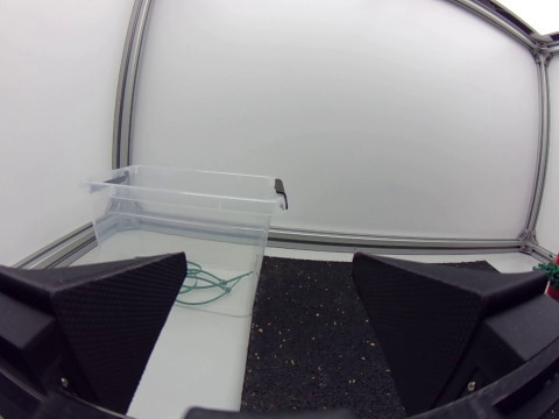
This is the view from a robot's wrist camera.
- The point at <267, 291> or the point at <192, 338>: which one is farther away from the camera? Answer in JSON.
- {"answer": "point at <267, 291>"}
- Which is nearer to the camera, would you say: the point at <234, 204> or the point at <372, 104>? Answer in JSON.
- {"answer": "point at <234, 204>"}
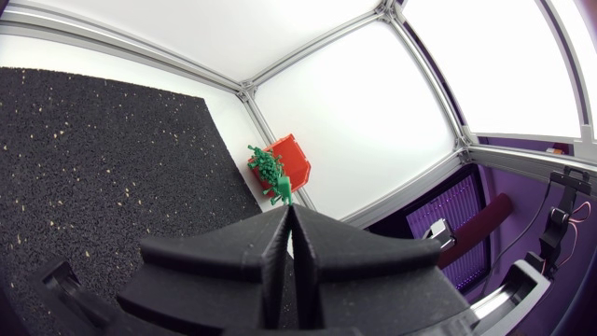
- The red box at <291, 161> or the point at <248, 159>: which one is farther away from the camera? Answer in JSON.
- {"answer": "red box at <291, 161>"}
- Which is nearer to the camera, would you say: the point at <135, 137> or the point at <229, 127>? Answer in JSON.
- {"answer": "point at <135, 137>"}
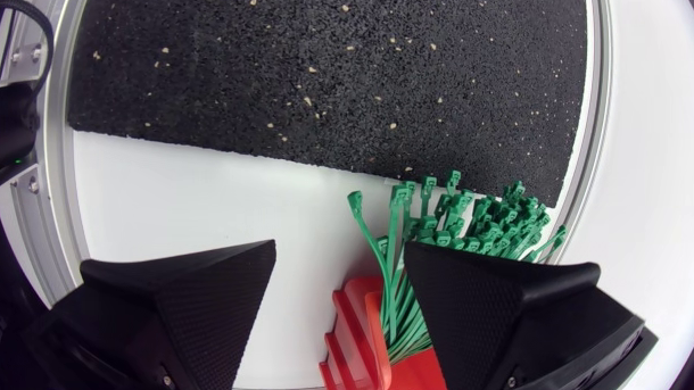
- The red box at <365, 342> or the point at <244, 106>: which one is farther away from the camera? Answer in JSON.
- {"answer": "red box at <365, 342>"}
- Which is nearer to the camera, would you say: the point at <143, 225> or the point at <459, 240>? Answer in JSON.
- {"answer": "point at <459, 240>"}
